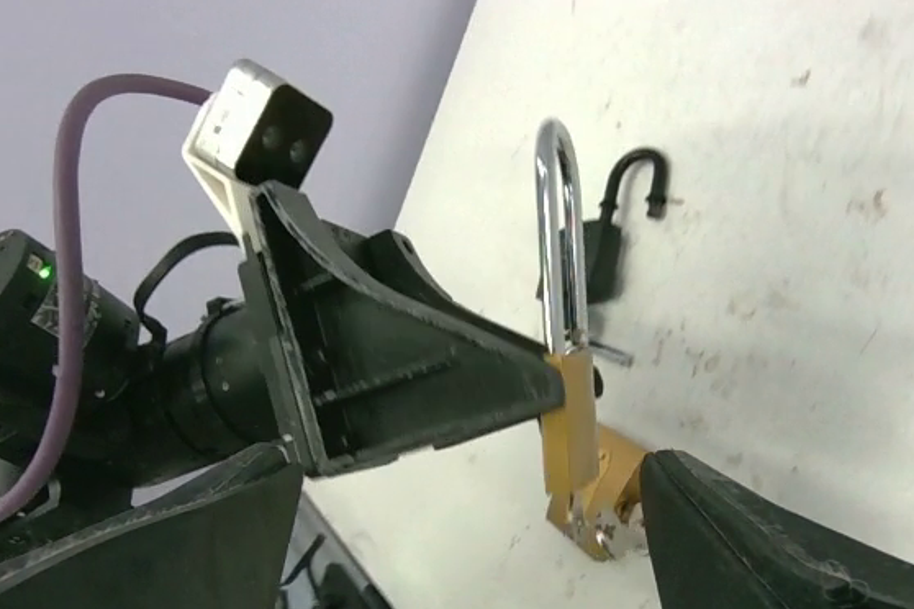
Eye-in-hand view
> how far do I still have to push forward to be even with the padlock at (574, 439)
50 millimeters
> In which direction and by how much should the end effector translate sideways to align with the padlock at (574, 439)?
right: 34 millimeters
